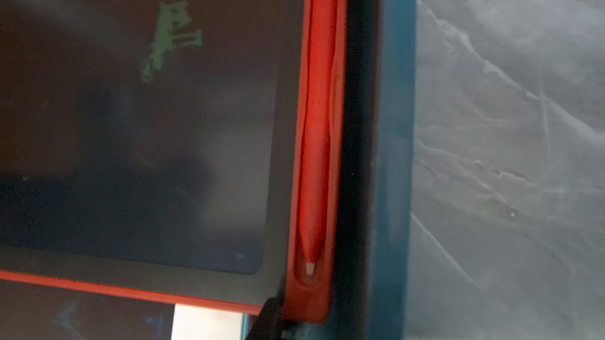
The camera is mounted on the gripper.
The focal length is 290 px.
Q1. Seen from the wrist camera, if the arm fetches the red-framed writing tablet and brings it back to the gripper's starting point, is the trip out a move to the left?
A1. yes

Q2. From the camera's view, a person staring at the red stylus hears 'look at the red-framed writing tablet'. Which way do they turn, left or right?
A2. left

